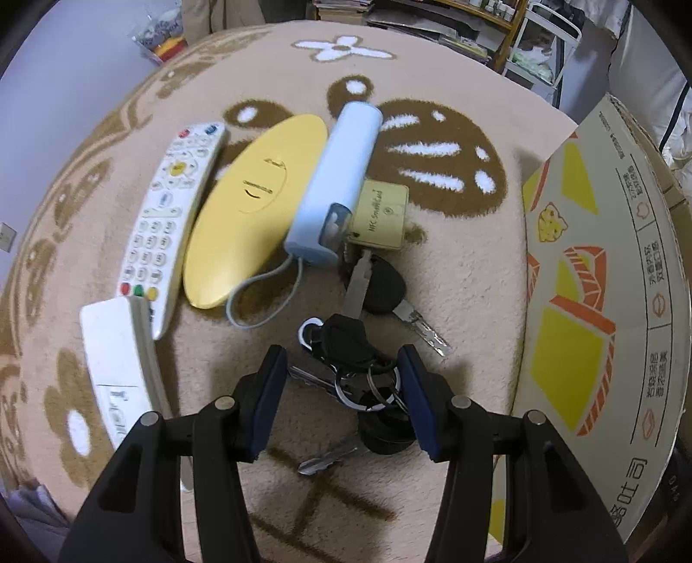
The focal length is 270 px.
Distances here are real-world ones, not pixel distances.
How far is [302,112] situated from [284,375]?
176 millimetres

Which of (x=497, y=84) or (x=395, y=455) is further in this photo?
(x=497, y=84)

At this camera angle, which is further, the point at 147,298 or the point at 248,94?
the point at 248,94

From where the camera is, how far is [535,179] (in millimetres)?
143

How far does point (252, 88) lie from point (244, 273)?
0.175 meters

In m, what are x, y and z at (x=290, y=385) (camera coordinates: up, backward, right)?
(-0.051, -0.125, -0.026)

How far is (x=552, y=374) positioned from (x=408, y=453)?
85 mm

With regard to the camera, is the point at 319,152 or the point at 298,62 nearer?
the point at 319,152

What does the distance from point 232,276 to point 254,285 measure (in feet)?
0.041

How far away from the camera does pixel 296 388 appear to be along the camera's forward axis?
0.125 m

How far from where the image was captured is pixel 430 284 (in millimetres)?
140

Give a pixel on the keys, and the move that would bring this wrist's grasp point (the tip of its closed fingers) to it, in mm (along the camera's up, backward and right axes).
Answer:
[358, 364], offset (0, 19, 7)

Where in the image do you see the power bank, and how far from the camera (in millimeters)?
(335, 182), 131 millimeters

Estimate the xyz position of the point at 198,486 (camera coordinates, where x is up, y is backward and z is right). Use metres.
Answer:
(-0.046, -0.040, -0.032)

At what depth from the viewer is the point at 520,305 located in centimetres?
13.8

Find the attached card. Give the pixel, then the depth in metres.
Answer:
(380, 214), 0.148 metres

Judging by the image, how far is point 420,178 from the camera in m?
0.159

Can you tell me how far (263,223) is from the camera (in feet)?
0.456

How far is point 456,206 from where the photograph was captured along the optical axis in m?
0.154

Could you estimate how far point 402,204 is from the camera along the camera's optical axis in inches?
5.95

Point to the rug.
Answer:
[454, 269]
